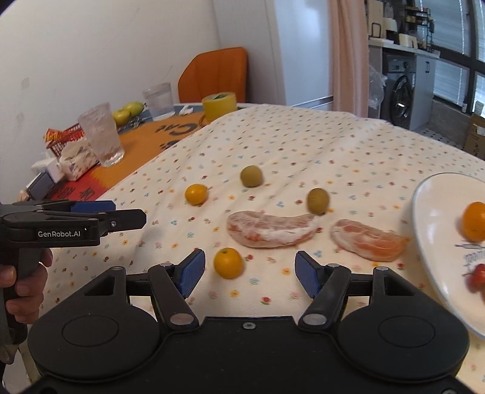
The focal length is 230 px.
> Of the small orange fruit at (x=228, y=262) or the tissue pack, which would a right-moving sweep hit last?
the small orange fruit
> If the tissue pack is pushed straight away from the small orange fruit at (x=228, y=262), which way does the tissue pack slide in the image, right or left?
left
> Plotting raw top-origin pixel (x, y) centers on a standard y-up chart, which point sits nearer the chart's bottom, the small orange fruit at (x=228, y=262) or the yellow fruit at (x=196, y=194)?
the yellow fruit
